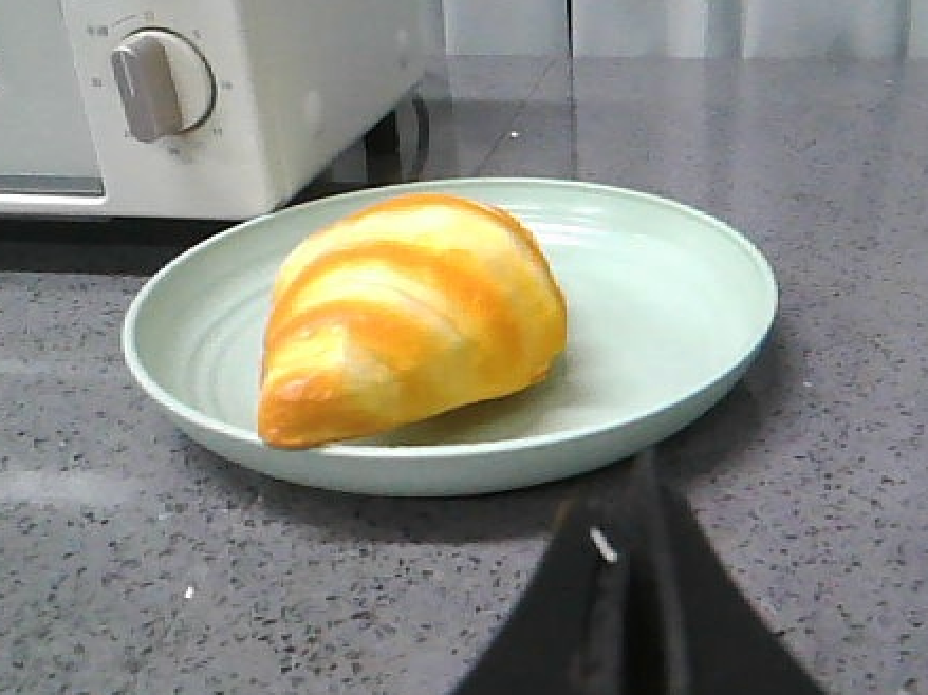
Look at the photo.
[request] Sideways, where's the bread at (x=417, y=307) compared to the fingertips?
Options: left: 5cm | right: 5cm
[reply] left: 5cm
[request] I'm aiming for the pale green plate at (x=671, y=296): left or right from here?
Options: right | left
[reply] right
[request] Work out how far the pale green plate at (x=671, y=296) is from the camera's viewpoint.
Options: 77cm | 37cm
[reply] 37cm
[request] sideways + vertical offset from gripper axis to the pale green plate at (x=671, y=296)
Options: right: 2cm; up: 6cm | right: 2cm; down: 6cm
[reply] right: 2cm; down: 6cm
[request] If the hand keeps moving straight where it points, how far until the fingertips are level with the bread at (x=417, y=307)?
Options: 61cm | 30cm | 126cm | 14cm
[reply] 14cm
